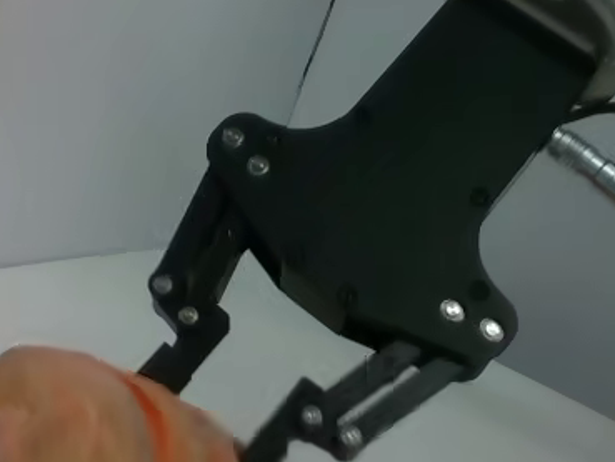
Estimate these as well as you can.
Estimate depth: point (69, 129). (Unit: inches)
I'd estimate 25.8 in.
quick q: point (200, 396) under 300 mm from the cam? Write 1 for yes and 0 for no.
0
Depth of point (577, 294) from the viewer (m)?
Approximately 0.910 m.
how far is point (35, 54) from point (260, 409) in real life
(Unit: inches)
The distance is about 9.8 in.
